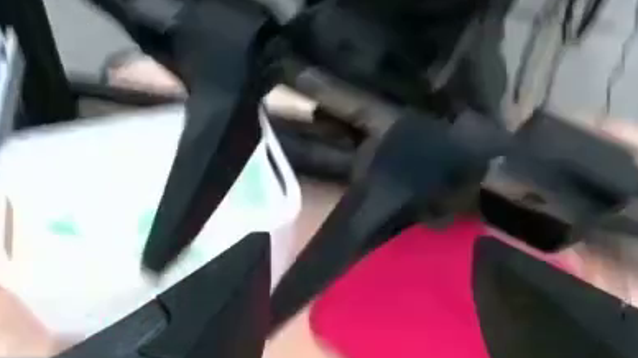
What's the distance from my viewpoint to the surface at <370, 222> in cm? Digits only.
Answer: 14.9
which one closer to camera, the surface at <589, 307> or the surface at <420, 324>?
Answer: surface at <589, 307>
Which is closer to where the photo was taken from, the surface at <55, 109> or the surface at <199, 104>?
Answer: surface at <199, 104>
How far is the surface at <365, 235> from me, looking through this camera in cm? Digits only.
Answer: 14.8
